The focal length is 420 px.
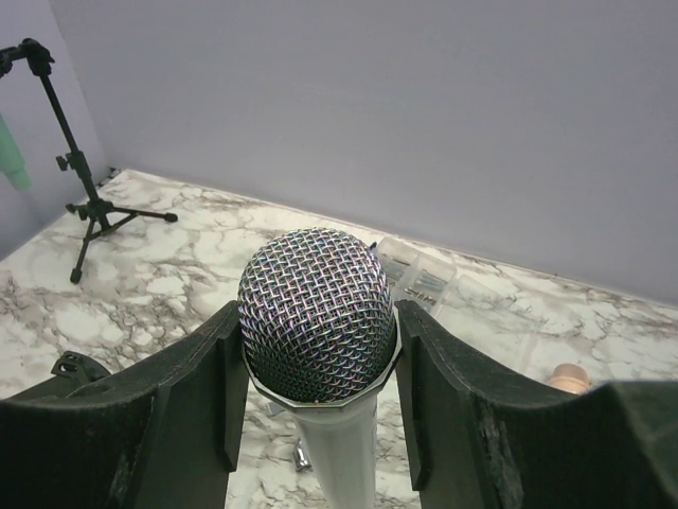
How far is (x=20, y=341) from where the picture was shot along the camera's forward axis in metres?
0.546

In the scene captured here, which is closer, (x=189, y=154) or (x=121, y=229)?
(x=121, y=229)

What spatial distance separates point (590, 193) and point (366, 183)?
34.9 cm

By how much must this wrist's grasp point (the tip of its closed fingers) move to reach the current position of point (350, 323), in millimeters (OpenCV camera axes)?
(8, -2, -40)

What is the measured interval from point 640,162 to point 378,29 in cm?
40.5

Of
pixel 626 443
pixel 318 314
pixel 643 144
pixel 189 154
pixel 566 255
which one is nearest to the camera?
pixel 626 443

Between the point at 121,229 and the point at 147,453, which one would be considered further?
the point at 121,229

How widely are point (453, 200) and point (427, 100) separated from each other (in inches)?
6.89

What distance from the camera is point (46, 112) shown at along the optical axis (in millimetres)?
712

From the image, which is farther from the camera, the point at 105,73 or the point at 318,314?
the point at 105,73

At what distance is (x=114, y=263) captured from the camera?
66.1 cm

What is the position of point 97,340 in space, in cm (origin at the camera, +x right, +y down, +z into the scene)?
(-32.9, 11.3, 55.6)

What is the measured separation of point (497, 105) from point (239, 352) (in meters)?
0.569

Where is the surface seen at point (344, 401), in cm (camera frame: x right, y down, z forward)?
(0.1, 3.9, 11.3)

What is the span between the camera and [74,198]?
2.668 feet

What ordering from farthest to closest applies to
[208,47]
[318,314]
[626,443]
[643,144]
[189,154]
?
[189,154] → [208,47] → [643,144] → [318,314] → [626,443]

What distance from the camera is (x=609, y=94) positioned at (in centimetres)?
52.7

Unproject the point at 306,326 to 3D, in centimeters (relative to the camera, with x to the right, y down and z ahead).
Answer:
(-0.9, 1.8, 10.8)

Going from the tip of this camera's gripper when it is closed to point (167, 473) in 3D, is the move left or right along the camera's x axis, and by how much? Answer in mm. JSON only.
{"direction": "left", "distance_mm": 25}

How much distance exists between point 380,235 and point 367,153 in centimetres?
15.6

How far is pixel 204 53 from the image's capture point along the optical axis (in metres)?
0.658

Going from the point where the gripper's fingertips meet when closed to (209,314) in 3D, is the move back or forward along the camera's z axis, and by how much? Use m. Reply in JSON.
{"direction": "forward", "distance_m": 0.454}

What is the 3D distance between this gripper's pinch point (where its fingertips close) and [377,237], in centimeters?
61.8

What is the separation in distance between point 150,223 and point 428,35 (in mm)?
547

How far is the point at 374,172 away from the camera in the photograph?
70.6 cm

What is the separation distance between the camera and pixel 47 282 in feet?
2.039

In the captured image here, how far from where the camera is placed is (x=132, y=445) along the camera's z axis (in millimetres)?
62
